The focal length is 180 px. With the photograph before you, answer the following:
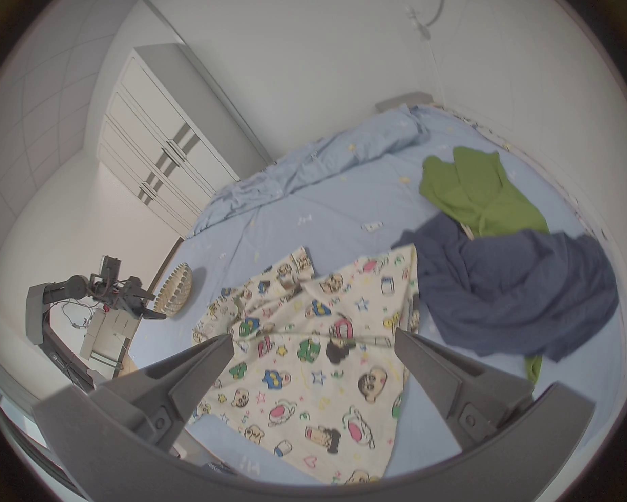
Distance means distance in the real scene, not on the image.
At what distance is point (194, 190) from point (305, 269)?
168.3 centimetres

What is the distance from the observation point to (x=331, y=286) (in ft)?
1.12

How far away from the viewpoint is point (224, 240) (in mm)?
786

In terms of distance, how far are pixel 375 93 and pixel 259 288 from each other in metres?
1.64

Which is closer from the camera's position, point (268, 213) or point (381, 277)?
point (381, 277)

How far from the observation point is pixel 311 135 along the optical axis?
57.28 inches

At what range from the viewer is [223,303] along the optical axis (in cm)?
45.8

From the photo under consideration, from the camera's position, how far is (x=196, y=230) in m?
1.14

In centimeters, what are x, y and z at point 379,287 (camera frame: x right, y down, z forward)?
(10.9, 6.0, 28.0)

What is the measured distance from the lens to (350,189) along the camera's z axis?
549mm

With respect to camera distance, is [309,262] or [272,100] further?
[272,100]

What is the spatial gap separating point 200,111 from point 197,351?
170.9cm

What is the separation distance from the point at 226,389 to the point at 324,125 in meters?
1.80

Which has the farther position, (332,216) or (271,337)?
(332,216)

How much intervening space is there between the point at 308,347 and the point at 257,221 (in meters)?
0.57

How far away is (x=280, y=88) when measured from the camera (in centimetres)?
113.1

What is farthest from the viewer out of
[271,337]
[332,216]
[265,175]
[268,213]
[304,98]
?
[304,98]

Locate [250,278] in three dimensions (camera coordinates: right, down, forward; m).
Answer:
(-0.191, 0.084, 0.507)

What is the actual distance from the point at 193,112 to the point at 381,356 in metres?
1.74

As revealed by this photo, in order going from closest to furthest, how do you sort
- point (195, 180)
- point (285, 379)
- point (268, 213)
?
point (285, 379) < point (268, 213) < point (195, 180)

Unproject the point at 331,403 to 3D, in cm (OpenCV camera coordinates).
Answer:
(3.0, 24.1, 22.4)

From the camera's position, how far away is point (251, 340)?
0.33m

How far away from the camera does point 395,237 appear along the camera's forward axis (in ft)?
1.20
